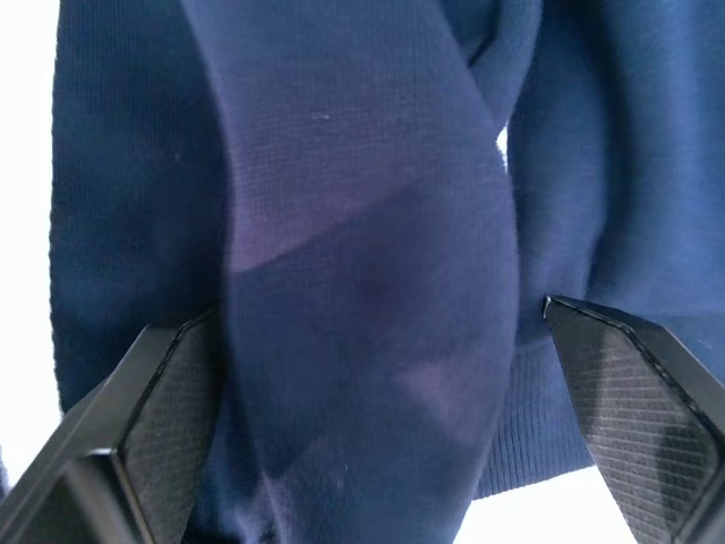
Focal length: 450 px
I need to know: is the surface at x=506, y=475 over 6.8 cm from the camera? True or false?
true

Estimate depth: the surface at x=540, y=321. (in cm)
around 9.8 cm

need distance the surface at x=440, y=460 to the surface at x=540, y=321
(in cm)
around 3.8 cm

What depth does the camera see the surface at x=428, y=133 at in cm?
around 7.5 cm

